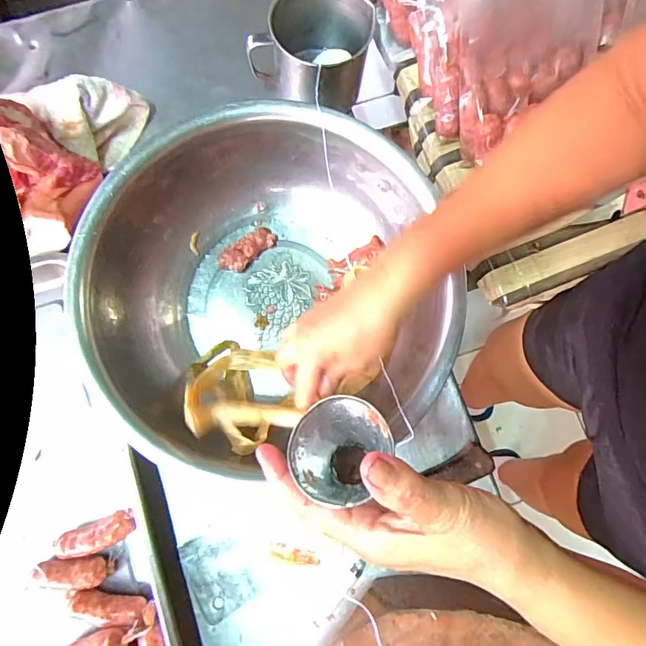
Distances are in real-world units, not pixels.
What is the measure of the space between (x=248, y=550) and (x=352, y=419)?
0.341 metres

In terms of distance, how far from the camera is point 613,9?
1.567 ft

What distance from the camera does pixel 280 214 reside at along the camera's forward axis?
1.883 feet

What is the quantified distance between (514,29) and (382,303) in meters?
0.352

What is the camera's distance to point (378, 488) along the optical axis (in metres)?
0.213

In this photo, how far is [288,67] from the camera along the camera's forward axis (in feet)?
1.764

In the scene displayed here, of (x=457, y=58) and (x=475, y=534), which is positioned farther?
(x=457, y=58)

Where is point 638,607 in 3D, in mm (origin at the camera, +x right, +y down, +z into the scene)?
(160, 144, 231)

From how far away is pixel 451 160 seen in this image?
543 mm

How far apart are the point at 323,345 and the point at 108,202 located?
26.4 centimetres

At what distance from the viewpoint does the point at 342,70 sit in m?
0.524

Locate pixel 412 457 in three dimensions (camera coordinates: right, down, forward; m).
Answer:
(0.105, 0.159, 0.540)

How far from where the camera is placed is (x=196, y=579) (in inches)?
20.11

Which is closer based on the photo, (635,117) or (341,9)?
(635,117)

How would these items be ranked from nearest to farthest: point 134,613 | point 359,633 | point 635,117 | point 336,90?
point 635,117 → point 359,633 → point 134,613 → point 336,90

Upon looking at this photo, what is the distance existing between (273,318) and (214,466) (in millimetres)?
199

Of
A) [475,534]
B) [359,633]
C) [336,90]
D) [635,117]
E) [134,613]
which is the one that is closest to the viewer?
[475,534]

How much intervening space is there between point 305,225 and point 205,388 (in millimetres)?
239

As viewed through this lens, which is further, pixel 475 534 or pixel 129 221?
pixel 129 221

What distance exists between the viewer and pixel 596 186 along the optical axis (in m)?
0.325

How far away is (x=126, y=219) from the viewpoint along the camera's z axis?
1.628 feet

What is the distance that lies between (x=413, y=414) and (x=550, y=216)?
8.05 inches

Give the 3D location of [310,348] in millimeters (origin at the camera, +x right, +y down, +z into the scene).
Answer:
(-11, 21, 372)
